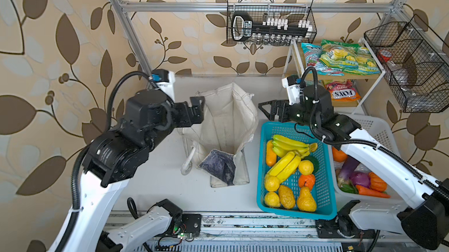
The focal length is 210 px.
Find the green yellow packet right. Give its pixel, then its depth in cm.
(367, 64), 76.2 cm
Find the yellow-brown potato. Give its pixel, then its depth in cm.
(286, 193), 77.9 cm
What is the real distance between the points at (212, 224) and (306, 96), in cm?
57.0
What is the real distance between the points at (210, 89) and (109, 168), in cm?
81.6
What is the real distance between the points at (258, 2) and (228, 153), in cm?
65.8
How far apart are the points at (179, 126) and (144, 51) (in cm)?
79.2
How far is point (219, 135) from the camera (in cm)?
98.4
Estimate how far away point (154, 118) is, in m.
0.397
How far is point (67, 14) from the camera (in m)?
0.678
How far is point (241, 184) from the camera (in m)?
0.845
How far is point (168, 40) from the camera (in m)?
1.089
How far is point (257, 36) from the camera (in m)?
0.872
